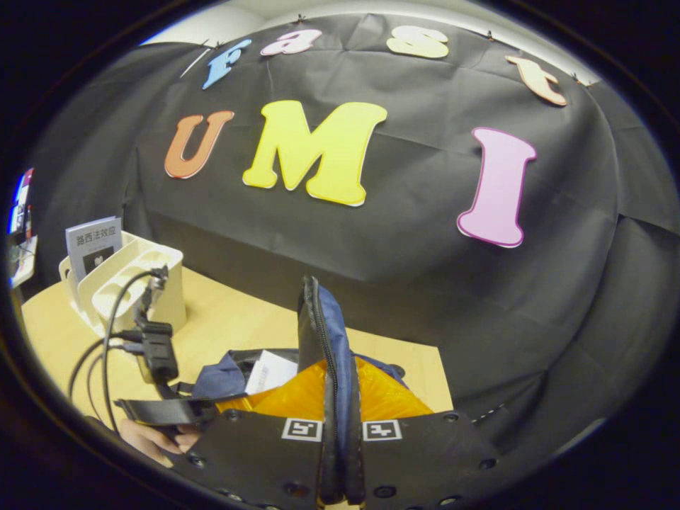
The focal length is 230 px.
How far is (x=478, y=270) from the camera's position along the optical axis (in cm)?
45.7

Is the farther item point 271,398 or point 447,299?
point 447,299

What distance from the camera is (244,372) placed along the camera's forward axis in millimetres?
348

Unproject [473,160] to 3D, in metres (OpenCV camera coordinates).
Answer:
(0.286, -0.241, 0.410)

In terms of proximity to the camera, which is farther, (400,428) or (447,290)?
(447,290)

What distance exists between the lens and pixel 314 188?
541mm

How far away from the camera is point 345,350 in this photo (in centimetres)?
12.6

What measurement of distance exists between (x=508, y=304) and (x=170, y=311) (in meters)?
0.774

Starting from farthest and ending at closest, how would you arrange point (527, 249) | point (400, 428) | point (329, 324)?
1. point (527, 249)
2. point (329, 324)
3. point (400, 428)

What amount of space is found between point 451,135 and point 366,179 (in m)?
0.236

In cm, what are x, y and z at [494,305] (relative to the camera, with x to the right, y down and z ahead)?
(37.3, 12.8, 46.2)

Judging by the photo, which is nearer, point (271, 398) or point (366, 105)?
point (271, 398)

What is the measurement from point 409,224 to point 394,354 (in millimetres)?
356

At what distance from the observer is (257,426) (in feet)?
0.183

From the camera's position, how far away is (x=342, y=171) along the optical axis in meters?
0.513

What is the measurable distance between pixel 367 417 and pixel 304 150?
60.0 centimetres

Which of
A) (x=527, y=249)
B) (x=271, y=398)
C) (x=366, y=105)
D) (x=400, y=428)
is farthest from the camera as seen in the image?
(x=366, y=105)

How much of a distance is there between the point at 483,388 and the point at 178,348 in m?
0.828

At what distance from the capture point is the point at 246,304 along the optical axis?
2.005ft

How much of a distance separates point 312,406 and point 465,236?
0.478 m

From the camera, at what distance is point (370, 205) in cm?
50.6

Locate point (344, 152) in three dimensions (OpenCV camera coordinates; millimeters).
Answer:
(11, -275, 503)

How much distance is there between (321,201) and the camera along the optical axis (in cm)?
54.0
